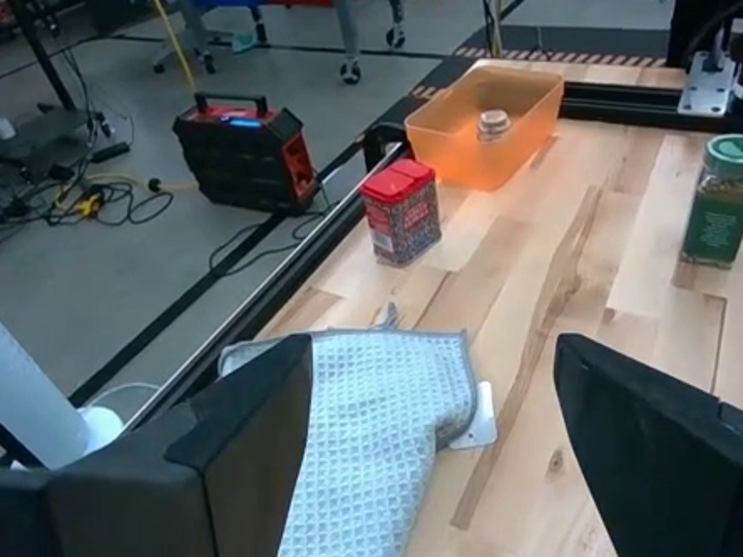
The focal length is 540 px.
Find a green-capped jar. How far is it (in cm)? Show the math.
Position in the image: (737, 153)
Edges: (708, 264), (740, 134)
Apparent span = √((740 - 708)² + (264 - 134)²) = 134 px
Real span ≈ 11.3 cm
Depth = focal length · real span / apparent span = 540 · 11.3 / 134 = 45.5 cm
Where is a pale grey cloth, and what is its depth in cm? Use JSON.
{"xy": [394, 397], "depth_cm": 39.1}
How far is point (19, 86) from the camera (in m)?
3.98
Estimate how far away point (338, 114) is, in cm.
302.8
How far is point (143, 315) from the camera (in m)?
1.96
